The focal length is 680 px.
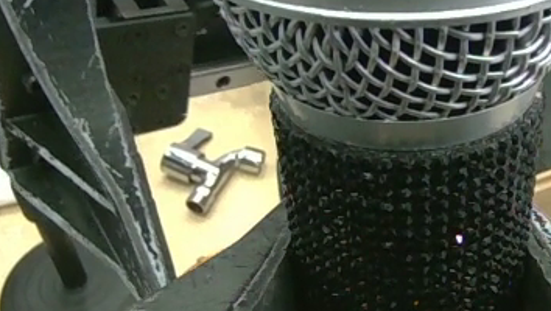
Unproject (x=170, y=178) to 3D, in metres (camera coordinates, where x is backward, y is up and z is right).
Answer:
(-0.646, -0.020, -0.091)

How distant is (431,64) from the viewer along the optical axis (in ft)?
0.23

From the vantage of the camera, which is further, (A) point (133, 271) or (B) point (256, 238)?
(A) point (133, 271)

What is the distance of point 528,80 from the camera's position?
75mm

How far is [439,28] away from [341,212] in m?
0.03

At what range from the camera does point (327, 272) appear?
0.323ft

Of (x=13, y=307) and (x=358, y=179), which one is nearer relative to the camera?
(x=358, y=179)

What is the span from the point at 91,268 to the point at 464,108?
20.55 inches

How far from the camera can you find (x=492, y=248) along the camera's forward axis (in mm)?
91

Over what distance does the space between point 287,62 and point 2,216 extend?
0.59 meters

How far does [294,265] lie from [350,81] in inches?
1.67

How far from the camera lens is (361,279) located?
0.311ft

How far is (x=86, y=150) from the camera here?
18.8 cm

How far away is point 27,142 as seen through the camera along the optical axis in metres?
0.22

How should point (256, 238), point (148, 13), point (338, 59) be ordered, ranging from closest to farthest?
1. point (338, 59)
2. point (256, 238)
3. point (148, 13)

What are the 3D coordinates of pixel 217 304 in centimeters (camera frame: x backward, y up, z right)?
(-8.7, -1.8, -0.7)

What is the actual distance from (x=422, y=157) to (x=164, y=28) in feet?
0.52

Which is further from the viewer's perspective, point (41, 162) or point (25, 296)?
point (25, 296)

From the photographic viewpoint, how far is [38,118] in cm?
21.5

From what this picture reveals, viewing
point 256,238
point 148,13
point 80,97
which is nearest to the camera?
point 256,238

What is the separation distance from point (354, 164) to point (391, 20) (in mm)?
23

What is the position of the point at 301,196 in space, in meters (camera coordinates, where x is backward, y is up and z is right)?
(-0.095, -0.006, 0.004)

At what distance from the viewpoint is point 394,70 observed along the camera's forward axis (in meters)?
0.07
